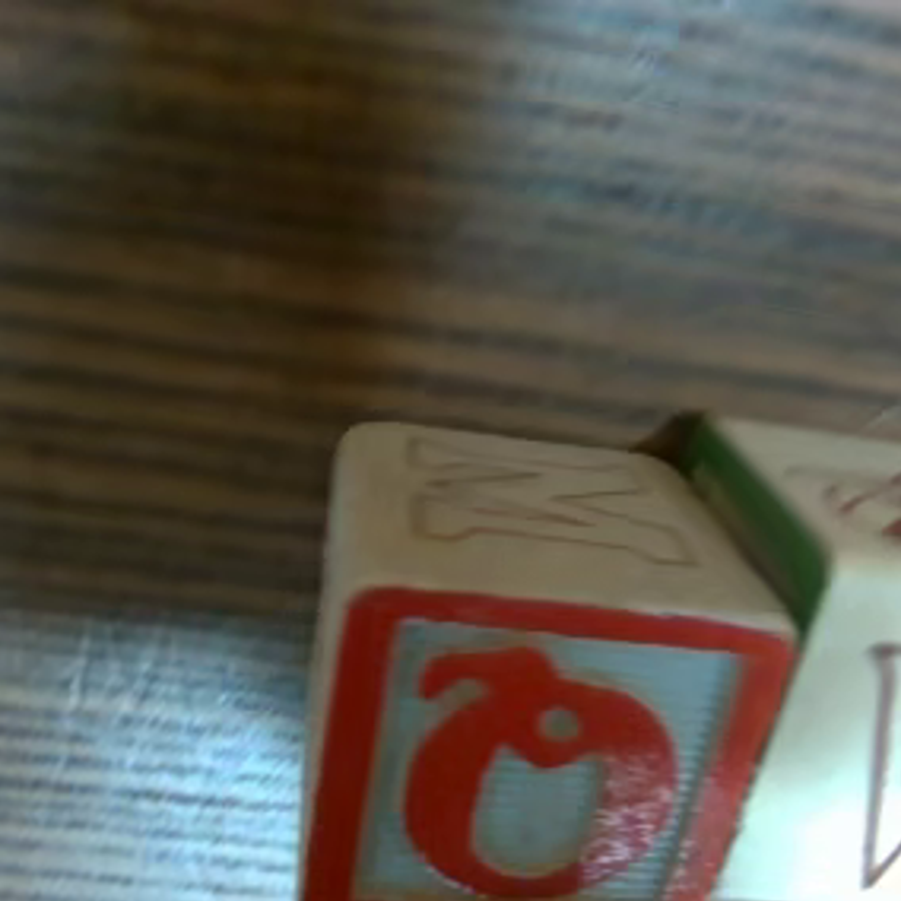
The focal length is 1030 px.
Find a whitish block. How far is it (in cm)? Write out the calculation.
Pixel: (556, 629)
Edges: (314, 676), (768, 722)
Span in pixels = sqrt((768 - 314)^2 + (722 - 676)^2) = 456 px
Real span: about 3.0 cm
Depth = focal length * real span / span in pixels = 1030 * 3.0 / 456 = 6.8 cm
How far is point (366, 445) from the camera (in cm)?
8.4
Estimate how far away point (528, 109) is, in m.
0.079
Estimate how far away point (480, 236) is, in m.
0.083
